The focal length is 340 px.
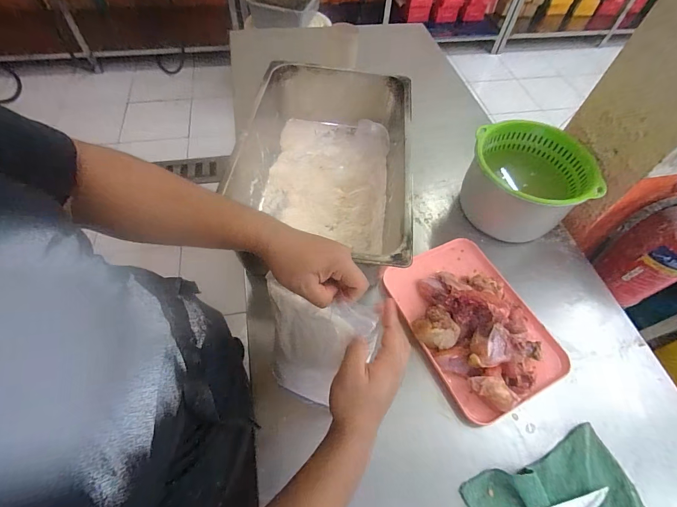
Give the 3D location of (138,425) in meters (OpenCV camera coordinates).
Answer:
(-0.138, 0.119, 0.232)

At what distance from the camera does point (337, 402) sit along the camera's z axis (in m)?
0.340

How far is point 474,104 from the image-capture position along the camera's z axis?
1.033 metres

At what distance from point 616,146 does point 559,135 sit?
106 millimetres

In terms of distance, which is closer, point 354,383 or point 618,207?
point 354,383

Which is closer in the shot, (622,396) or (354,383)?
(354,383)

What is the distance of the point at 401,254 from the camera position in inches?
20.14

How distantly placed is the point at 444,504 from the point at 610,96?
73.5 cm

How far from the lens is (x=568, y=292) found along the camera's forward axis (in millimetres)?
650

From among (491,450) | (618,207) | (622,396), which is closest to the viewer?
(491,450)

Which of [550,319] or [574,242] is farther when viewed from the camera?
[574,242]

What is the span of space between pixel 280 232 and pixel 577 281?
61.6 centimetres

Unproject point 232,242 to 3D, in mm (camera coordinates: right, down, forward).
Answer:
(-120, -12, 378)

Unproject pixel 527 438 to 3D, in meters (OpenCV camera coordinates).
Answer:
(0.293, 0.288, 0.523)

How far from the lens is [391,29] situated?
1.192m

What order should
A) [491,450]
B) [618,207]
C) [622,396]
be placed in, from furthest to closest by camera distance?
[618,207]
[622,396]
[491,450]

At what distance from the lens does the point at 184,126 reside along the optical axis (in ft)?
7.350

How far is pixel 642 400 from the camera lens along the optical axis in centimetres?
55.5

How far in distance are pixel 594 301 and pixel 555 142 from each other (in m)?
0.330

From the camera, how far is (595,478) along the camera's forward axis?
48.1 centimetres

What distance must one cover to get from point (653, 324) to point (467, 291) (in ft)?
3.847

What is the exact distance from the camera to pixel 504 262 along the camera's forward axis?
68.8 centimetres

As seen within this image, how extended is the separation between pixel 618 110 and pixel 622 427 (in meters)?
0.539
